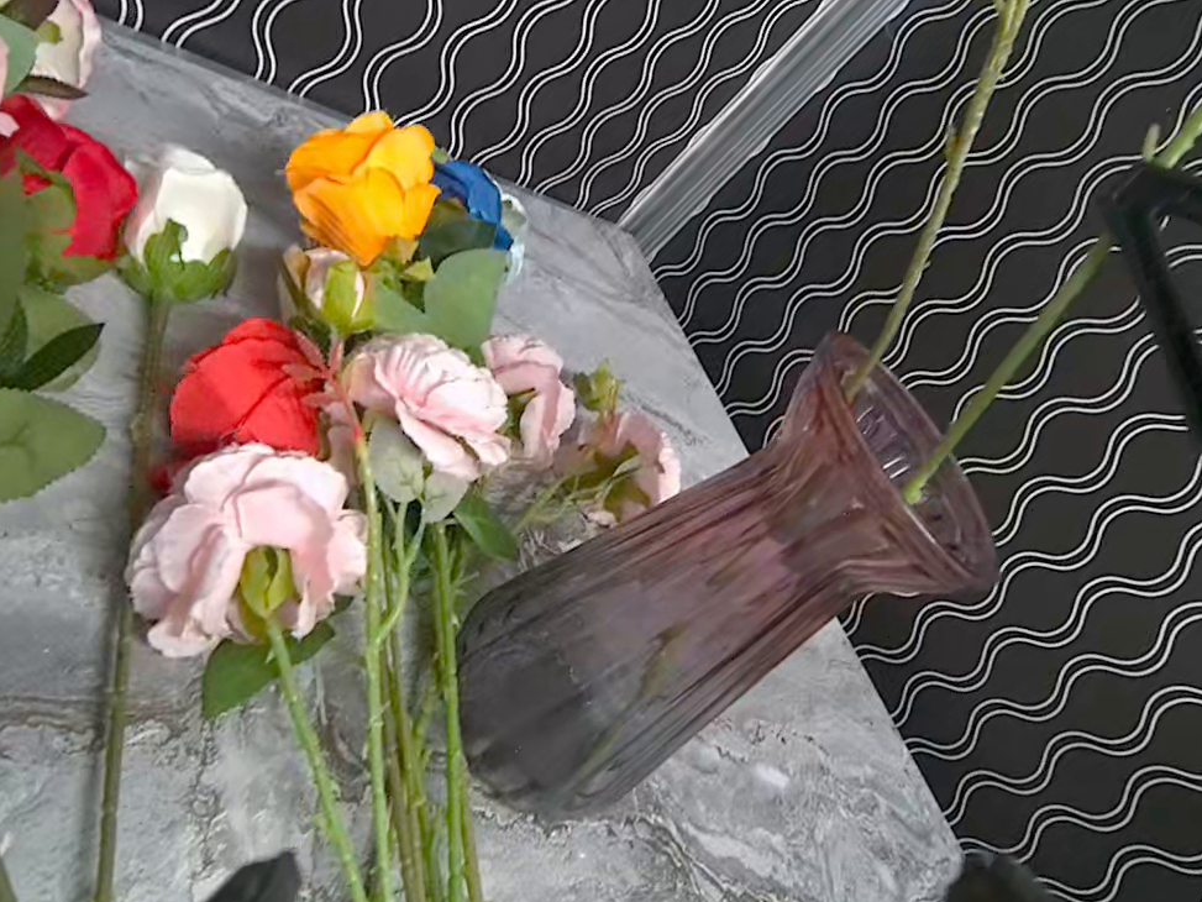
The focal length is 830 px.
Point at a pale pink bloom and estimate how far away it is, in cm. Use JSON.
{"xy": [418, 382], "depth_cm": 30.8}
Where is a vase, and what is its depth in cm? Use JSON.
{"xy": [623, 639], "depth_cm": 31.2}
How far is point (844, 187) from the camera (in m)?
0.761
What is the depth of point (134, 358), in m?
0.339
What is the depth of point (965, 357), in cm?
68.8
